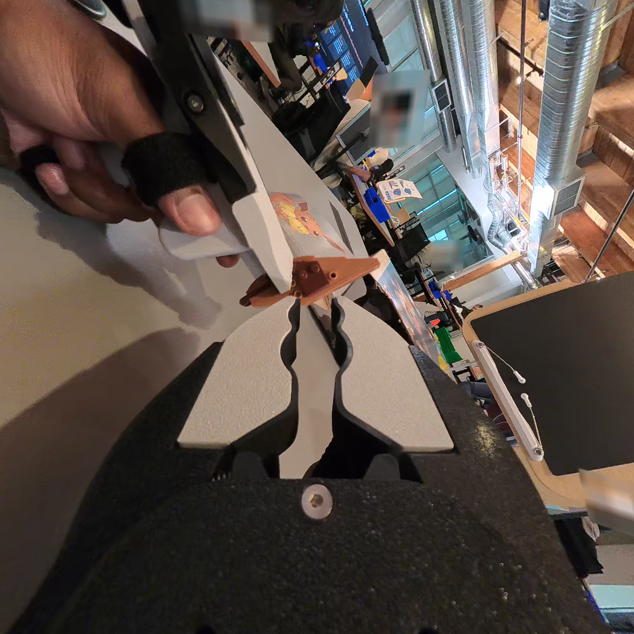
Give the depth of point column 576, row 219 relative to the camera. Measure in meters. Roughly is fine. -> Around 4.53 m
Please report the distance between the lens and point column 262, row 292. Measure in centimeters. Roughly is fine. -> Around 16 cm
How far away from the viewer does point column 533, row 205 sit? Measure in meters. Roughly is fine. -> Around 4.18 m
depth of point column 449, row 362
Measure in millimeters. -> Around 2028 mm
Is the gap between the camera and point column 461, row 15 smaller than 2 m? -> No
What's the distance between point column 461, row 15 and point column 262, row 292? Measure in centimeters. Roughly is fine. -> Around 622 cm
